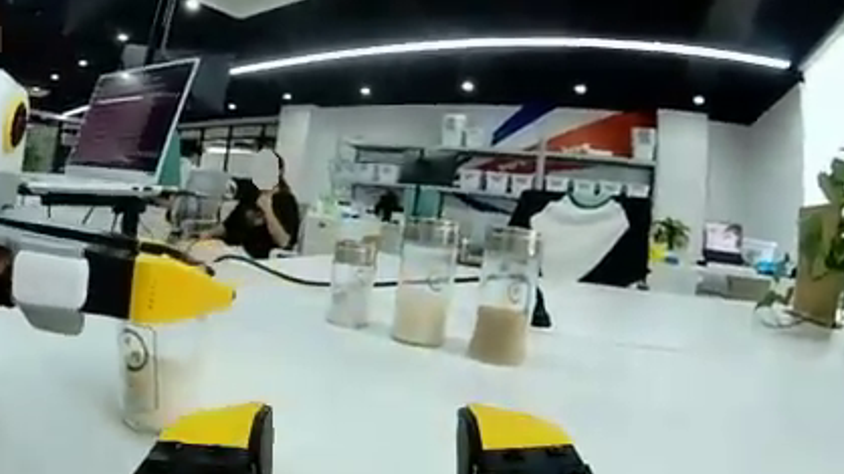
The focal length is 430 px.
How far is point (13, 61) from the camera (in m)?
4.347
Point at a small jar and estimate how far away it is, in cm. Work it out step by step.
Position in the image: (431, 239)
Opposite edges: (398, 278), (452, 285)
Size in the image = √((452 − 398)² + (285 − 278)²) = 54 px
Actual size ≈ 5.2 cm
Depth = focal length × actual size / size in the image = 430 × 5.2 / 54 = 41.4 cm
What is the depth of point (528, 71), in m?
4.863
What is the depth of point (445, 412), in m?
0.256
